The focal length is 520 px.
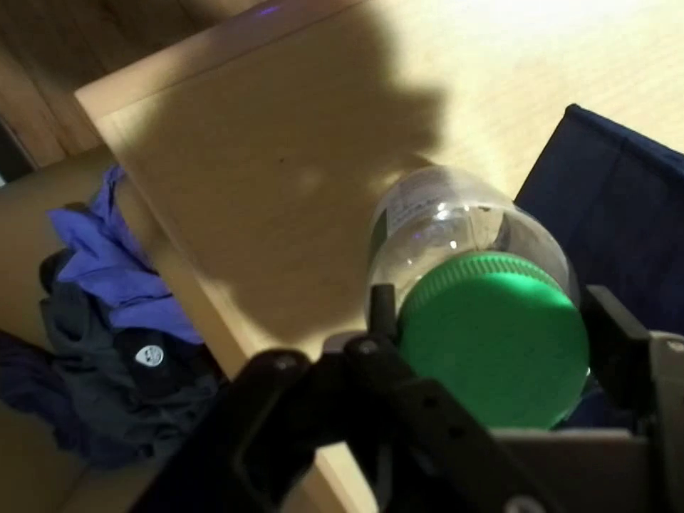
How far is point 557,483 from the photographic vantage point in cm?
8.2

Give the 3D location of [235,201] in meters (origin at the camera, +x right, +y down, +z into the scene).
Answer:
(-0.090, -0.046, 0.456)

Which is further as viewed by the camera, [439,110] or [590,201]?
[439,110]

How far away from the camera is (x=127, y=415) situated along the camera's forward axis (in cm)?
86.6

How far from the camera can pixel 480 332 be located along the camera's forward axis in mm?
143

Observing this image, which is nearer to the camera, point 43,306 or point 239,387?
point 239,387

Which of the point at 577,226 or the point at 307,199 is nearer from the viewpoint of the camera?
the point at 577,226

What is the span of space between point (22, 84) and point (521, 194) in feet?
4.256

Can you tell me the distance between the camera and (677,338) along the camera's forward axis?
0.119 meters

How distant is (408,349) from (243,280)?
365 millimetres

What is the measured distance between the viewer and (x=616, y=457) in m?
0.086

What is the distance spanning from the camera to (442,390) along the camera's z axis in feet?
0.318

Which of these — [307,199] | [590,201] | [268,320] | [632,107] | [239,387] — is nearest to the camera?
[239,387]

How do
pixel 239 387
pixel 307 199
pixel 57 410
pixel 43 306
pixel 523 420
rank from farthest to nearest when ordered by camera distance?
pixel 57 410 → pixel 43 306 → pixel 307 199 → pixel 523 420 → pixel 239 387

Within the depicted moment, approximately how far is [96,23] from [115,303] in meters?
0.772

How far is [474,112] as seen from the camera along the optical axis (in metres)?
0.388

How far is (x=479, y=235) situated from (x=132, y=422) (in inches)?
33.41

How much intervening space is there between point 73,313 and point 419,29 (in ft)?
2.144

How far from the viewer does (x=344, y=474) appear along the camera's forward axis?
598 mm

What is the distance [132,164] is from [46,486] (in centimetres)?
78.2

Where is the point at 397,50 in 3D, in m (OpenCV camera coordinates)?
(0.041, -0.149, 0.377)

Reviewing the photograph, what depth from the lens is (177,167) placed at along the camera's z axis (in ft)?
1.473

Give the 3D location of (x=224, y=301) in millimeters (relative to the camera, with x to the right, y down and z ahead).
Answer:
(-110, 42, 508)
